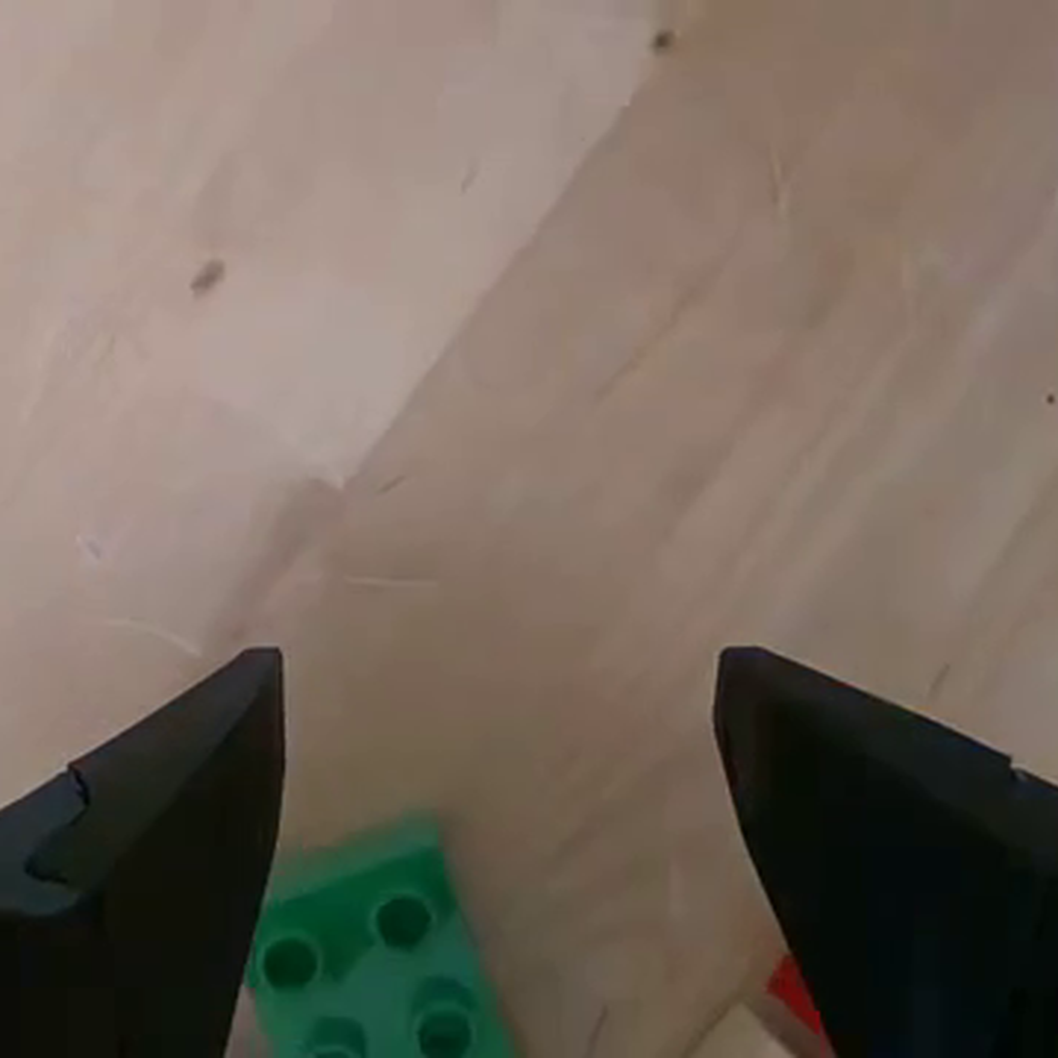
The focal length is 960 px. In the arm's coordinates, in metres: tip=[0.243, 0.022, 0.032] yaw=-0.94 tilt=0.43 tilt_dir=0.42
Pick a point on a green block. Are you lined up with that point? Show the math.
Green block: at (354, 956)
Spot straight below the gripper: (443, 676)
Error right in the image ≈ -0.015 m
Error up in the image ≈ -0.037 m
Image right, in the arm's axes = (cos(yaw), sin(yaw)) = (cos(-0.94), sin(-0.94)) = (0.590, -0.808)
Image up, in the arm's axes = (-sin(yaw), cos(yaw)) = (0.808, 0.590)
Move = error right · image right + error up · image up = -0.015 · (0.590, -0.808) + (-0.037) · (0.808, 0.590) = (-0.039, -0.010) m
Target = tip + move = (0.243, 0.022) + (-0.039, -0.010) = (0.204, 0.012) m
Distance to move = √((-0.039)² + (-0.010)²) = 0.040 m
Lined up (within 0.02 m)? 0.040 ≥ 0.02, so no
